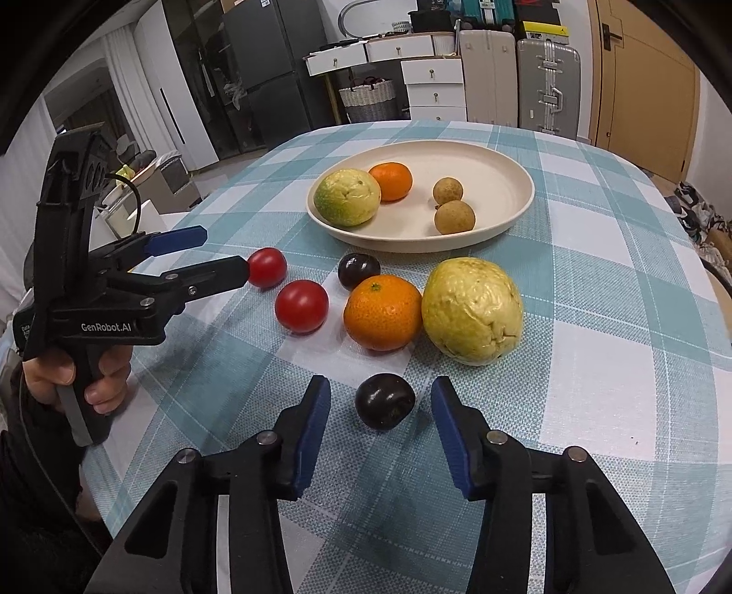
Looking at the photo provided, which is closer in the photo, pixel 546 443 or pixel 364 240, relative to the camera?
pixel 546 443

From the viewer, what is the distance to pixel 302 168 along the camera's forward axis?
37.4 cm

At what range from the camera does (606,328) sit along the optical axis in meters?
0.137

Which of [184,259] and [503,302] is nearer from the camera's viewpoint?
[503,302]

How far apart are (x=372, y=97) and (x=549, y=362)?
201.1 cm

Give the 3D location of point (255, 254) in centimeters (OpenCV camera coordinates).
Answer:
(-9.0, -4.5, 18.7)

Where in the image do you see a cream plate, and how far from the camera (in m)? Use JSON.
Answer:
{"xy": [508, 160], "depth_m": 0.235}

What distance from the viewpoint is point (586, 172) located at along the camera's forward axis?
0.264 metres

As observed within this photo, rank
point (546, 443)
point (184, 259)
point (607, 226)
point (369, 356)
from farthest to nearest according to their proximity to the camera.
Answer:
point (184, 259) > point (607, 226) > point (369, 356) > point (546, 443)

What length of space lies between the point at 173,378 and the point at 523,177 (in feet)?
1.145

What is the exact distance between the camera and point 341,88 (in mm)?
1548

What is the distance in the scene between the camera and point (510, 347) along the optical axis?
4.66 inches

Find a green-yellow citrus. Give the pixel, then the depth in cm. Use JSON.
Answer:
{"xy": [347, 198], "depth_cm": 20.2}

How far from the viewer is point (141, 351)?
19.7 centimetres

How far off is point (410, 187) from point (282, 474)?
0.827ft

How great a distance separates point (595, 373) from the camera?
0.404ft

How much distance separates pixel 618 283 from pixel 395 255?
180 millimetres

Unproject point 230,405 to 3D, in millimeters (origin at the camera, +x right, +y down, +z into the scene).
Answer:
(-93, 56, 152)

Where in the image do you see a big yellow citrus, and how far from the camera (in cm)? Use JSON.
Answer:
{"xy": [471, 311], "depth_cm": 11.1}

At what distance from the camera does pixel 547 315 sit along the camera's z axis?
153 mm
